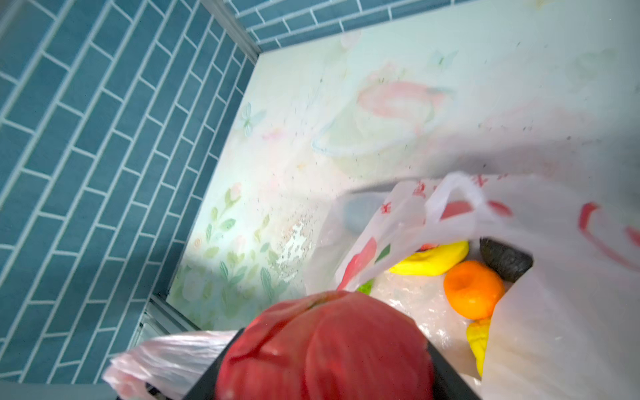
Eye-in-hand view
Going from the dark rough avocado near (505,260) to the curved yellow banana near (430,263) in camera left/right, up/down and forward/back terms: 64 mm left, 13 mm down and 43 mm forward.
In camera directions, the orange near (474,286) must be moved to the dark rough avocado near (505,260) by 34 mm right, 28 mm up and 1 mm back.
